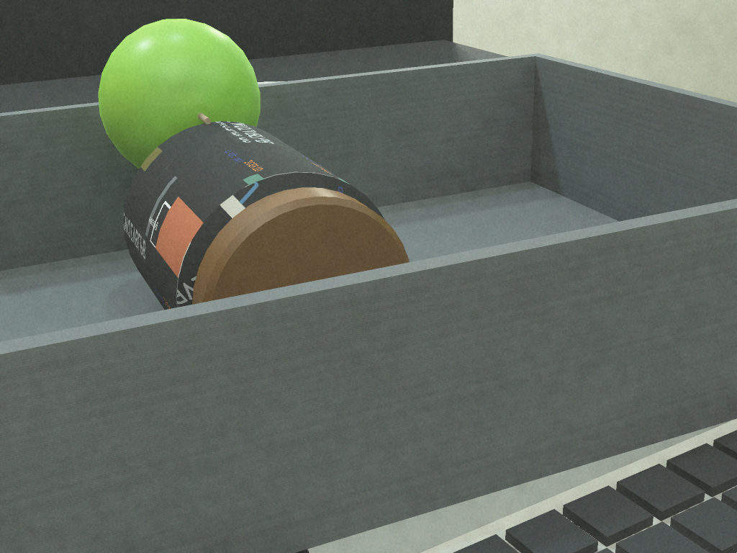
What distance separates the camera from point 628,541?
0.790 ft

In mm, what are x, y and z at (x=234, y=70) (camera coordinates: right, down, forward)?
(-54, -83, 399)

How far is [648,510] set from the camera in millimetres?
256

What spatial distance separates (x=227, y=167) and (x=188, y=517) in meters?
0.129

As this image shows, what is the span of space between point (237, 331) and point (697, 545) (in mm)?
123

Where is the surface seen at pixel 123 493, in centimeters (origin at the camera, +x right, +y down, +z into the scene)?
(-5.9, 5.3, 23.9)

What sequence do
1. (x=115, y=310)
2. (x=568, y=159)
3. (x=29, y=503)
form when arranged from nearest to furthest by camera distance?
(x=29, y=503) → (x=115, y=310) → (x=568, y=159)

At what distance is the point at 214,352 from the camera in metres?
0.236

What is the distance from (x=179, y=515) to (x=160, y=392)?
0.036 metres

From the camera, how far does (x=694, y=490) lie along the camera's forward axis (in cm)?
26.0

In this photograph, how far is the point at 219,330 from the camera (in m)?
0.235

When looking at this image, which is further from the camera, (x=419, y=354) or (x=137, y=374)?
(x=419, y=354)

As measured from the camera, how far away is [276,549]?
10.39 inches

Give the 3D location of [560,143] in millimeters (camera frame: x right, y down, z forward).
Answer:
(105, -73, 537)

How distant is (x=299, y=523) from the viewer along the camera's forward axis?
0.264 m

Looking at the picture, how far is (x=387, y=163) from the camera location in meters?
0.528

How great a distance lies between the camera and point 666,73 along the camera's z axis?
288.5 centimetres

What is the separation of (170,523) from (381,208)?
0.307 metres

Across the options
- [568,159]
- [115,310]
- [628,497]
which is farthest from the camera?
[568,159]

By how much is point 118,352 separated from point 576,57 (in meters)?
2.742

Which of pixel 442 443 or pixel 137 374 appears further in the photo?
pixel 442 443

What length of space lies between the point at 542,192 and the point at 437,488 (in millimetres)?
301

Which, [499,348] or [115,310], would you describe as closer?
[499,348]
